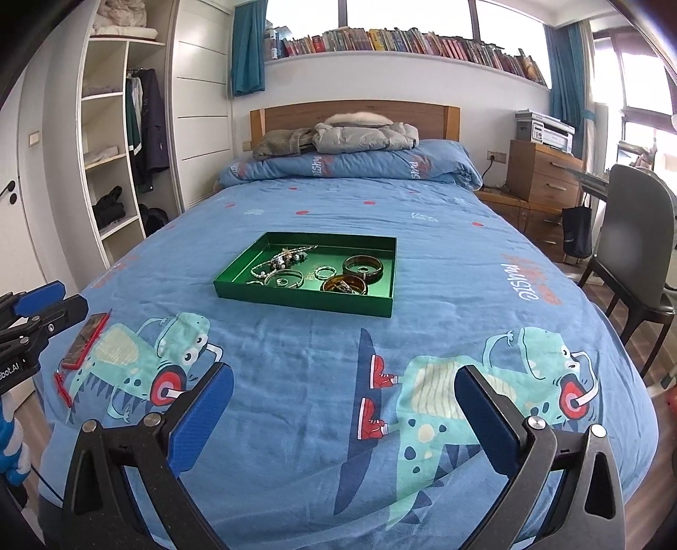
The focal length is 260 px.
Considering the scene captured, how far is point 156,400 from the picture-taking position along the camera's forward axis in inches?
9.93

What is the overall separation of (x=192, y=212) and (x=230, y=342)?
897 mm

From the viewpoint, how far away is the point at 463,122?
58.85 inches

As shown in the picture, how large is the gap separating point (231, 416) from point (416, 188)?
3.967 feet

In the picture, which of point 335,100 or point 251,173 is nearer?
point 251,173

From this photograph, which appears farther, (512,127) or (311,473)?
(512,127)

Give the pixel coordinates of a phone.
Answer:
[82,340]

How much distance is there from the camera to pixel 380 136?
1.261m

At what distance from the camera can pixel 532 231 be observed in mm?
1452

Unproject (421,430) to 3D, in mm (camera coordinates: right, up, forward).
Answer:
(76, -141, 225)

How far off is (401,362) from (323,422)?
119 mm

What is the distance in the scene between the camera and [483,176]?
169.9cm

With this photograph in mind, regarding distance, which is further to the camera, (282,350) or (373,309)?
(373,309)

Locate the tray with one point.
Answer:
[304, 303]

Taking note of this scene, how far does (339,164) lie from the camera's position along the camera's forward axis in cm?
132.4

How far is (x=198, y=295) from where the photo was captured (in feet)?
1.402

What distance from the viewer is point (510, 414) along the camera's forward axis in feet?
0.216

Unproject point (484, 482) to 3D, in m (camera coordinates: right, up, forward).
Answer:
(0.133, -0.184, 0.169)

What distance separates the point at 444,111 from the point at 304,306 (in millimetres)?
1821
